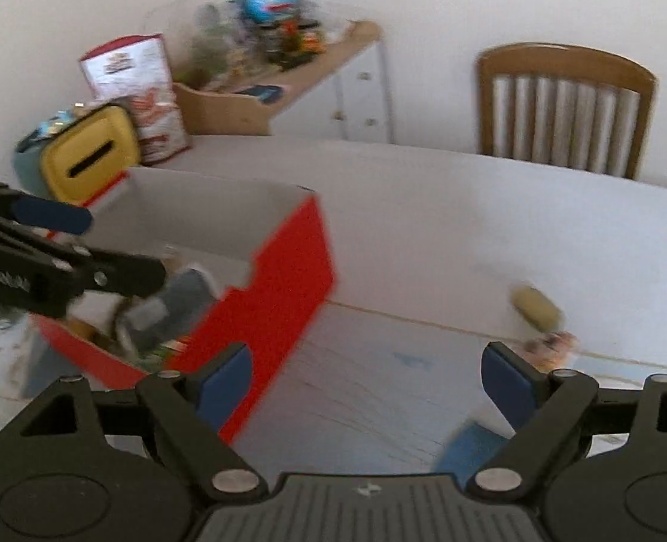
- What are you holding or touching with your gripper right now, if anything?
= Nothing can be seen held between the gripper's fingers.
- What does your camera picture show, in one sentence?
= It shows a white table with an open red box full of items and a few small objects on it, with a wooden chair and a white cabinet behind.
- Which one is closer up, the white table near (642,250) or the surface at (614,80)?
= white table near (642,250)
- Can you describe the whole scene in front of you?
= A white table fills most of the view, with an open red box of assorted items on the left and a few small objects on the right, including a greenish one. Behind it are a wooden chair with a slatted back, a white cabinet with a wooden top piled with colourful things, and a bag and a yellow item near the wall. Dark gripper parts show along the bottom and left edges.
- So how far away from us is the surface at (362,258) in this picture (inches)? Just the number.
= 18.4
